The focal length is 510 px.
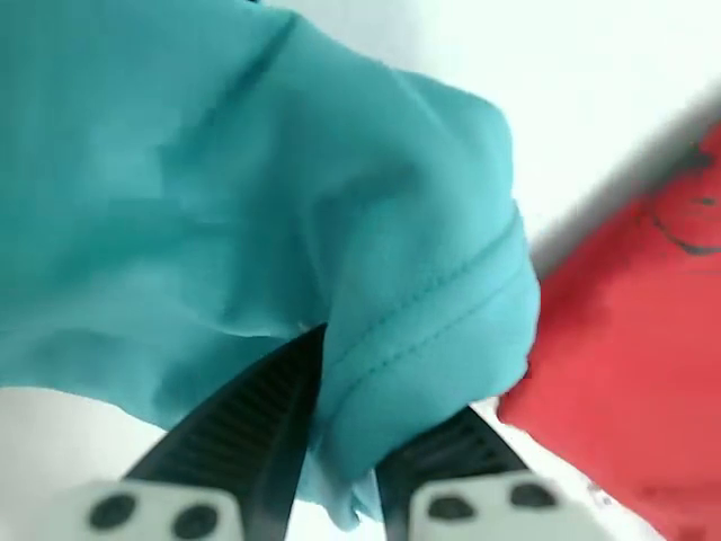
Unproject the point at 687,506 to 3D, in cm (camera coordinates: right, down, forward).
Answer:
(11.9, 8.8, 19.0)

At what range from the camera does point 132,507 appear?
0.070m

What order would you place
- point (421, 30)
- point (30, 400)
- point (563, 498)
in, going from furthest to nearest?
1. point (30, 400)
2. point (421, 30)
3. point (563, 498)

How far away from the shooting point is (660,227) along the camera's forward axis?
15.0 centimetres

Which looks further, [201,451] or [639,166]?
[639,166]

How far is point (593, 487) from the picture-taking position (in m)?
0.213

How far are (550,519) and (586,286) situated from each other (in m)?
0.100

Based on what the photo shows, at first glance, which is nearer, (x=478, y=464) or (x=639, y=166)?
(x=478, y=464)

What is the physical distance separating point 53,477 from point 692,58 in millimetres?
282

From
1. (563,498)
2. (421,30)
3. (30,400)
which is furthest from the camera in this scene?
(30,400)

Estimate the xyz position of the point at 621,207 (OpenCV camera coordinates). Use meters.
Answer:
(0.080, -0.020, 0.163)

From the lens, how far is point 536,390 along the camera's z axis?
0.167m

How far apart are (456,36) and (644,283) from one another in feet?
0.301

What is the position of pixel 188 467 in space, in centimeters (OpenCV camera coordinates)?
(-3.0, 3.2, 8.3)

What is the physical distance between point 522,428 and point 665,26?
0.437 ft

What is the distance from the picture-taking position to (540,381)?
165 mm

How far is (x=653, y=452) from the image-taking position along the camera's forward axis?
0.182 m

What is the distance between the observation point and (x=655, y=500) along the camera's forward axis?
19.3 centimetres

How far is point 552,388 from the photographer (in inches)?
6.55

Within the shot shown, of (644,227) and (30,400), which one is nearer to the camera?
(644,227)

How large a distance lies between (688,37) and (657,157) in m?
0.034

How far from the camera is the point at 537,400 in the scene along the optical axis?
0.555 ft

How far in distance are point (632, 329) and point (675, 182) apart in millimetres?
46
